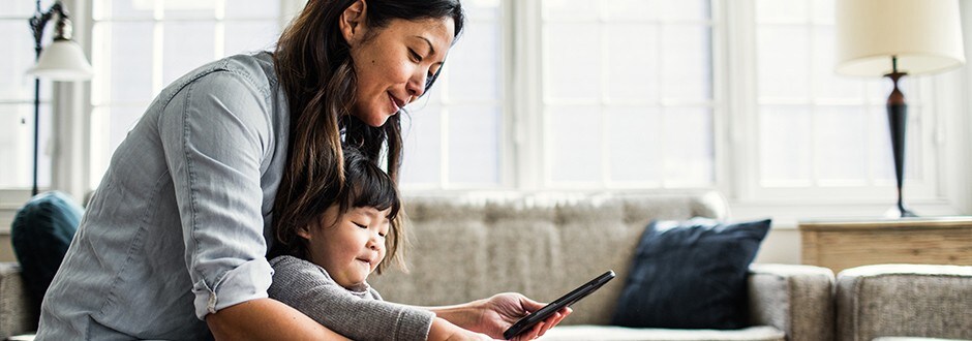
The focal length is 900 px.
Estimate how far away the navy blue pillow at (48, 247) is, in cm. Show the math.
Edges: (71, 197), (24, 291)
True size: about 29.9 cm
Apparent size = sqrt((71 - 24)^2 + (291 - 197)^2) = 105 px
Distance = focal length * true size / apparent size = 900 * 29.9 / 105 = 256.3 cm
